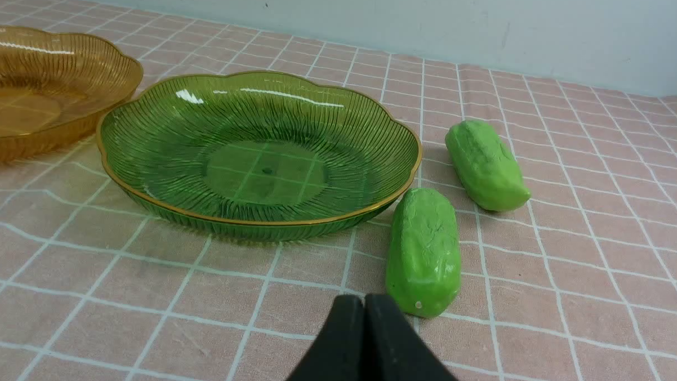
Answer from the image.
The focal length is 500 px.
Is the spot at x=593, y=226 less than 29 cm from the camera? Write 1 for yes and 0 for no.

0

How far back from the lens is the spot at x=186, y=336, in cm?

28.1 cm

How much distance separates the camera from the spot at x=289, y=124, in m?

0.495 m

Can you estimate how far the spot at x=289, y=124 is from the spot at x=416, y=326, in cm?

25.8 cm

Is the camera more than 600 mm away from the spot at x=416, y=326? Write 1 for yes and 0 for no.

0

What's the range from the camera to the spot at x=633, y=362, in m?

0.305 m

